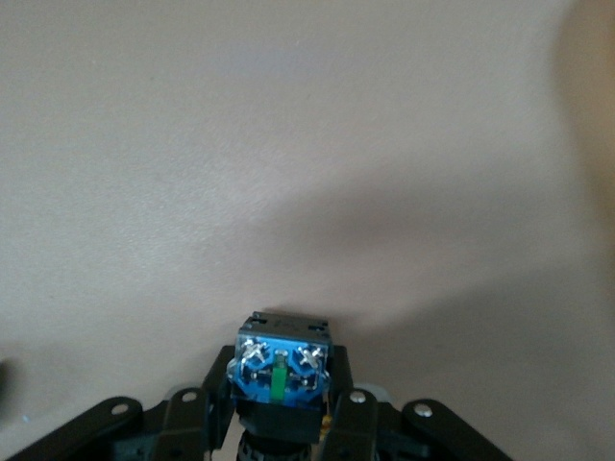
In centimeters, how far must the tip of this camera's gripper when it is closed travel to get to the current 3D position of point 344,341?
2.9

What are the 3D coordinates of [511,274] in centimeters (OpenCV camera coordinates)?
(8.8, 1.8, 16.1)

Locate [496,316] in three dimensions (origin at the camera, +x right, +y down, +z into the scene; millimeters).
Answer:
(82, 37, 162)

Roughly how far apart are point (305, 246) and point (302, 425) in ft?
0.23

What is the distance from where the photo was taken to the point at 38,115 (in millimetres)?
170

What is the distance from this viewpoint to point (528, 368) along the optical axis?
0.16m

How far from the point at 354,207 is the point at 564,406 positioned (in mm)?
128

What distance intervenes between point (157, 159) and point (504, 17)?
0.16 m

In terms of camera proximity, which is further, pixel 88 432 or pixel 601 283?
pixel 601 283

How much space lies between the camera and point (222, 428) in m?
0.13

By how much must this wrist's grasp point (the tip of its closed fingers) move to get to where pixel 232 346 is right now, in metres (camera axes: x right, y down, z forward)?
(-0.022, -0.012, -0.009)

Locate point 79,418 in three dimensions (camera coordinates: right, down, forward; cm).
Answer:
(-6.6, 5.3, 10.5)

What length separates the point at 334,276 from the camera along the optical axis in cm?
16.6

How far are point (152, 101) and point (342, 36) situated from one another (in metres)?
0.09

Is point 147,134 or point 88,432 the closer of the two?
point 88,432

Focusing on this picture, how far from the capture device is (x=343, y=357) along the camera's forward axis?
0.481ft

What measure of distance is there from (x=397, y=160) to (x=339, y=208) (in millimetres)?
32

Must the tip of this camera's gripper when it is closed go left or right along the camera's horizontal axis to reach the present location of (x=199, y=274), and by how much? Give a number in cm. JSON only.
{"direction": "left", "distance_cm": 4.0}

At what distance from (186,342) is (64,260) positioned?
0.228 feet

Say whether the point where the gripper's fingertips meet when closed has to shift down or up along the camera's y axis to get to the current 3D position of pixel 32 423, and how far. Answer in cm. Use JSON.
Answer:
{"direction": "down", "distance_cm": 3.3}

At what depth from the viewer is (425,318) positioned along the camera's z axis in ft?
0.54

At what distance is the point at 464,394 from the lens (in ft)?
0.54

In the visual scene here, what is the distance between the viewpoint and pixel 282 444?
134 millimetres

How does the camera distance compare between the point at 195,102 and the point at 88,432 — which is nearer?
the point at 88,432

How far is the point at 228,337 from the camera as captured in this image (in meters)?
0.17
